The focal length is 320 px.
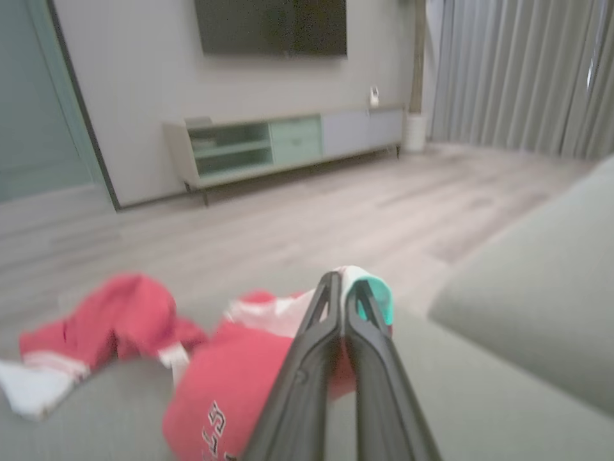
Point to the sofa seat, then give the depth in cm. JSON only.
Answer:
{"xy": [570, 289], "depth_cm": 44.3}

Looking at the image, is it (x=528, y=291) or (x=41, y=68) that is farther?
(x=41, y=68)

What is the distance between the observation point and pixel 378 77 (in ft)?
10.174

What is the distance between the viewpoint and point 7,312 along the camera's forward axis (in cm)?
120.9

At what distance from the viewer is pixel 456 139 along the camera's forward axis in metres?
3.657

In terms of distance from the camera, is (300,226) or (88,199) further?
(88,199)

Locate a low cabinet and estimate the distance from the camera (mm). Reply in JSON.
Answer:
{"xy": [289, 144], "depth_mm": 2341}

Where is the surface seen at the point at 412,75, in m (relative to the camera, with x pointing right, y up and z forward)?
(1.116, 1.633, 3.345)

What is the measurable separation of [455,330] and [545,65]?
3486 mm

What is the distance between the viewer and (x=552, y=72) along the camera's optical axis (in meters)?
2.764

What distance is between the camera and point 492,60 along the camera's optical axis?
124.39 inches

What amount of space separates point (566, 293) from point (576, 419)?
25.2cm

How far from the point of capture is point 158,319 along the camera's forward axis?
368 millimetres

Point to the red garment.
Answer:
(236,378)

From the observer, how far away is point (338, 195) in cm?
214.6

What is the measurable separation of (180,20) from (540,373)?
248.3 centimetres

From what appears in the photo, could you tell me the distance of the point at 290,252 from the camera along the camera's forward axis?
1431 millimetres

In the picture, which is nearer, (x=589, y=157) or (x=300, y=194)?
(x=300, y=194)

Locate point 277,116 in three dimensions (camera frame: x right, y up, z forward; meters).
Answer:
(-0.192, 0.755, 2.194)

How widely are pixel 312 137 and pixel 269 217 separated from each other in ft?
2.875

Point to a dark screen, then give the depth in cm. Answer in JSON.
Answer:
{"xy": [269, 25], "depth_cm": 232.6}
